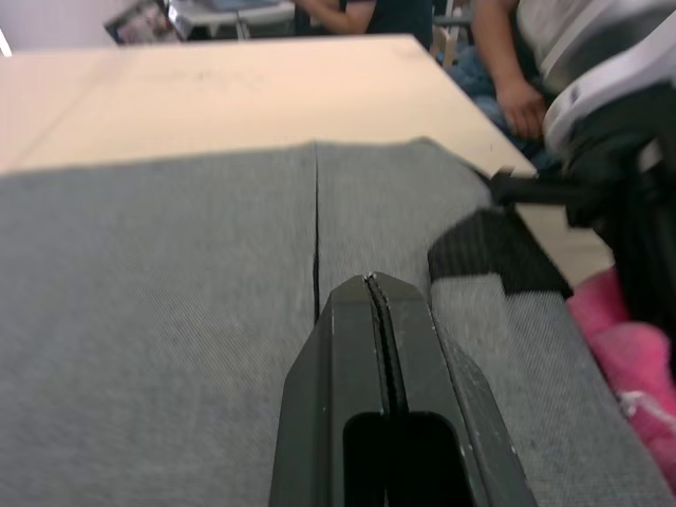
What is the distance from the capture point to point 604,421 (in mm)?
95

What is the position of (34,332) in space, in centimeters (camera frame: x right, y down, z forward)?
(-8.8, 2.3, 11.8)

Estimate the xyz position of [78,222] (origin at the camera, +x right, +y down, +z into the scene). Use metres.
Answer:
(-0.102, -0.012, 0.163)

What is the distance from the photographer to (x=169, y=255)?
5.68 inches

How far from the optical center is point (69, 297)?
0.130 m

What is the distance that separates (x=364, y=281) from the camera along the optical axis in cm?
8.8

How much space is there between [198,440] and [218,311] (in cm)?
3.9

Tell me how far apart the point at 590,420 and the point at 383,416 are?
6.7cm

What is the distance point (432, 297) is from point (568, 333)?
39 mm

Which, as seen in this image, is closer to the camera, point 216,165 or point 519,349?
point 519,349

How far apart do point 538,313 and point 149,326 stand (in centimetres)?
11.2

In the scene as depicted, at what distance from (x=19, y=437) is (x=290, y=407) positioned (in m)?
0.075

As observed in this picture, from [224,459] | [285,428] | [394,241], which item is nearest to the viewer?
[285,428]

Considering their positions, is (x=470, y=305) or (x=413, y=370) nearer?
(x=413, y=370)

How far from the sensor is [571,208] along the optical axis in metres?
0.147

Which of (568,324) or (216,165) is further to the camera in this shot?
(216,165)

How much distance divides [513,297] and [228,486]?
3.60 inches

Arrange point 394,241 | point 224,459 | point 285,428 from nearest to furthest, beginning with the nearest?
point 285,428, point 224,459, point 394,241

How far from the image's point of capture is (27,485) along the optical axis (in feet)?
0.284

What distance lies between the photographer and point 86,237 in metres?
0.155

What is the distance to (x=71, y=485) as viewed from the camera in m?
0.086

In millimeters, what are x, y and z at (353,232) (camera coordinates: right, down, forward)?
(5, -7, 148)

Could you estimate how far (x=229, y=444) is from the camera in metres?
0.090
